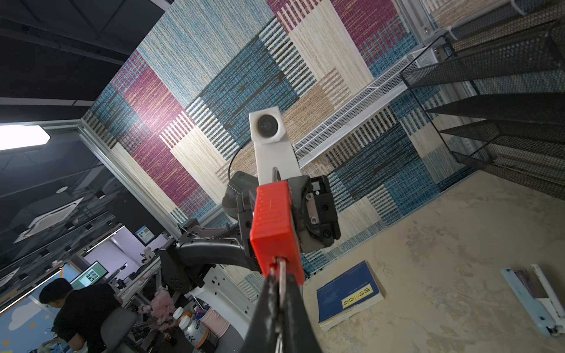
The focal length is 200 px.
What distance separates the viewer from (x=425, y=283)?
463 mm

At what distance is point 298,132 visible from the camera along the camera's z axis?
0.668 metres

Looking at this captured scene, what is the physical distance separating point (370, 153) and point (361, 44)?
0.313 m

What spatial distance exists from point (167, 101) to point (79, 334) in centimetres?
251.4

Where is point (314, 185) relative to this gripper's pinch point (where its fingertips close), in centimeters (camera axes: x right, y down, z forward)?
(3.8, -3.9, 11.8)

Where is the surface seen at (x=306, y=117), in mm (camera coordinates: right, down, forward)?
(87, -174, 654)

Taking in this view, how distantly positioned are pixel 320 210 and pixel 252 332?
0.150 metres

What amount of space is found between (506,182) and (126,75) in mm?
1146

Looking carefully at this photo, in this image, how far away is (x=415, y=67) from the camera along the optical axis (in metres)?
0.510

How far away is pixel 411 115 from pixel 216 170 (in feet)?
2.210

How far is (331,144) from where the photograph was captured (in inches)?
22.60

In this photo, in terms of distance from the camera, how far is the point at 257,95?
644 millimetres

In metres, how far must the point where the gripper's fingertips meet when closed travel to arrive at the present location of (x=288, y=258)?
0.013

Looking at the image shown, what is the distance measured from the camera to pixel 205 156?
0.711 m

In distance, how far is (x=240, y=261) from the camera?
1.117ft

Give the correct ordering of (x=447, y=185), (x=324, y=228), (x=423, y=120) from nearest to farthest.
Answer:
1. (x=324, y=228)
2. (x=423, y=120)
3. (x=447, y=185)

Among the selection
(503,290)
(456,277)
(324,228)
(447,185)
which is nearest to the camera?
(324,228)

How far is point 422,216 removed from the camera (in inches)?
24.04

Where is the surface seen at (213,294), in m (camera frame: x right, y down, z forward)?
(-0.146, 0.249, 0.437)

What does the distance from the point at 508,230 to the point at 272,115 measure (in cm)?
58.3

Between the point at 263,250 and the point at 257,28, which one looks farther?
the point at 257,28

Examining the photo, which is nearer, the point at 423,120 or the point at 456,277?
the point at 456,277

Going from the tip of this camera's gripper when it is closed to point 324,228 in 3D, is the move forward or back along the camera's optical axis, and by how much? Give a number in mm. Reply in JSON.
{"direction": "forward", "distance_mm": 104}

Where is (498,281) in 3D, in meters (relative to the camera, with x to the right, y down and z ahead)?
(0.419, 0.193, 0.380)

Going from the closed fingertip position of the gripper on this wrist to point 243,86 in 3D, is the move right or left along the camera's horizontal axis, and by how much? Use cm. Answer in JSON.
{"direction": "left", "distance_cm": 11.5}

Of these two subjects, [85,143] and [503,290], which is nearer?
[503,290]

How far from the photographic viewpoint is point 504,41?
0.381 metres
